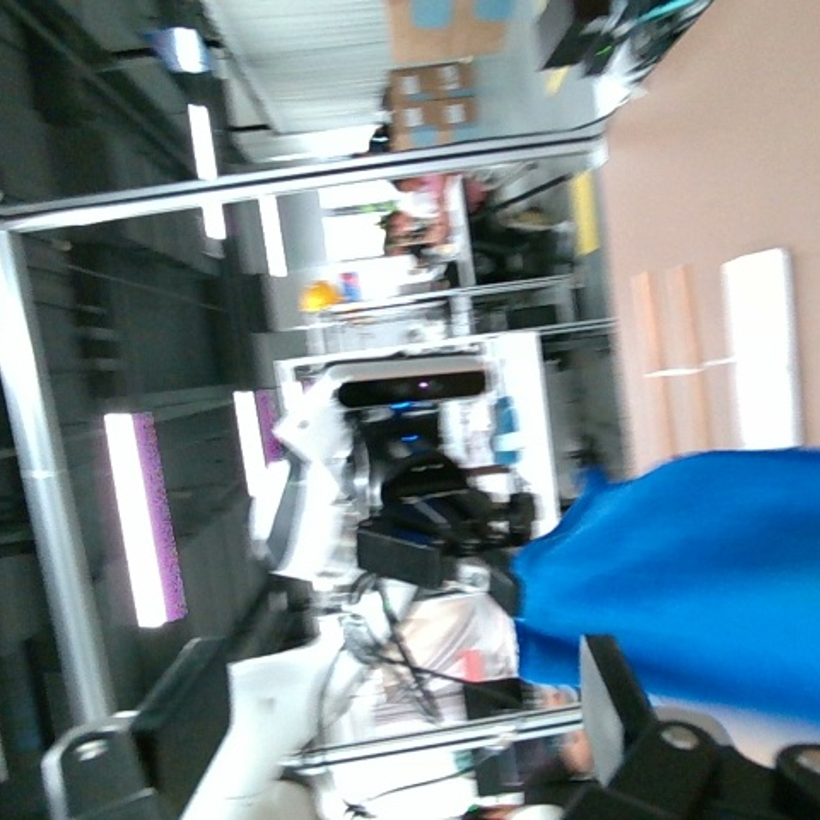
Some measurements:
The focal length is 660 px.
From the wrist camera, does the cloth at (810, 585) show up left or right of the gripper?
Right.

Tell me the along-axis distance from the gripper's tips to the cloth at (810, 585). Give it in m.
Around 0.069 metres.

